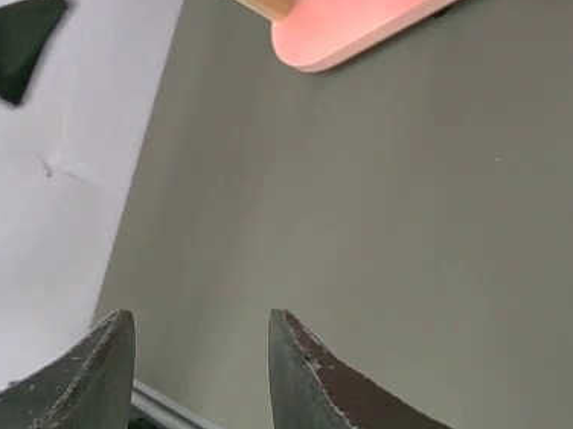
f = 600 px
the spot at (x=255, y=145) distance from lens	63 cm
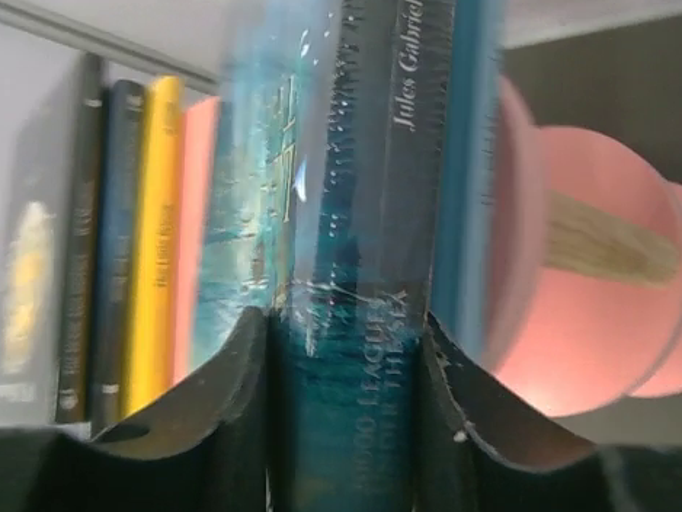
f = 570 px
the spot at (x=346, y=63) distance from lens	11 cm
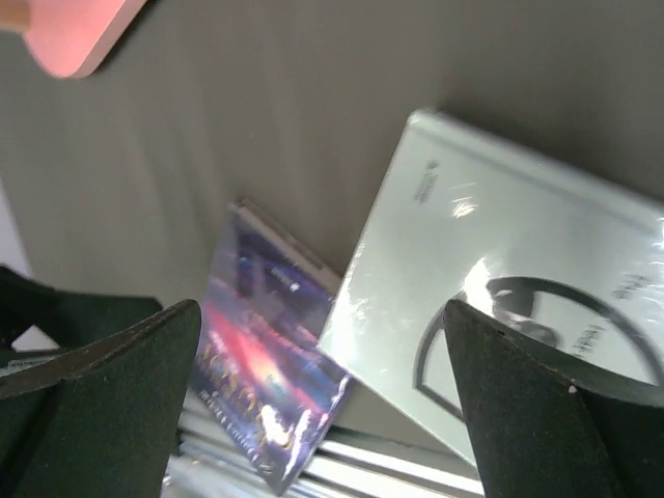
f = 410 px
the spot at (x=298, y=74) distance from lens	26 cm
